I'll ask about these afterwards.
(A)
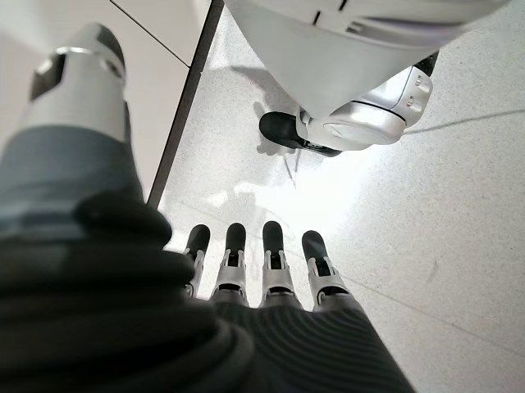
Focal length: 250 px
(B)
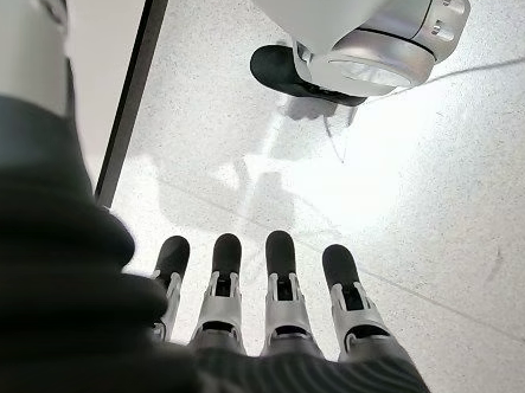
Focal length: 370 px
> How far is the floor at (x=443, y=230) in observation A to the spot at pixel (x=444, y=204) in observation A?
It's about 0.056 meters.
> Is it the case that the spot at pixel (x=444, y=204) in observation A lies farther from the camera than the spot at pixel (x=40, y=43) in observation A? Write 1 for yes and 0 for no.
1
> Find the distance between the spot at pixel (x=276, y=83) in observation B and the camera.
The camera is 0.579 meters from the spot at pixel (x=276, y=83) in observation B.
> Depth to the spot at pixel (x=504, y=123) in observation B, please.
That's 0.566 meters.
